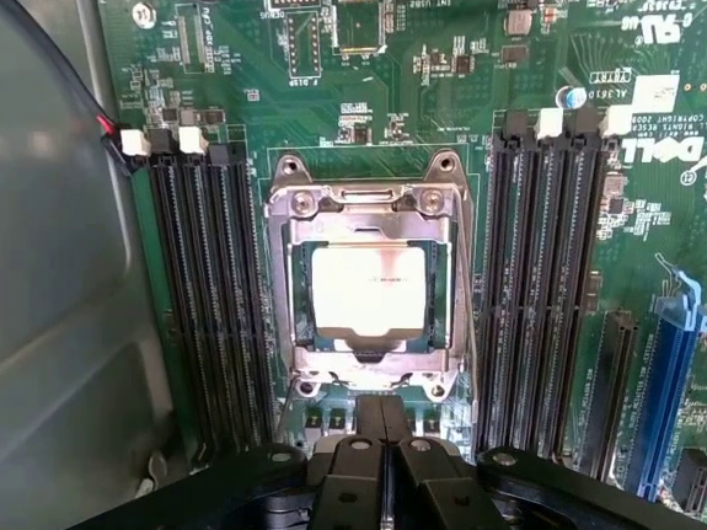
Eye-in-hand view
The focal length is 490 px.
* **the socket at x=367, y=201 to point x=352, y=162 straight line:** 15 millimeters.
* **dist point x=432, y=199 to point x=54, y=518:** 162 millimeters.
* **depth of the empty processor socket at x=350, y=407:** No empty processor socket in view.
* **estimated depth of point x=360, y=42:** 162 millimeters.
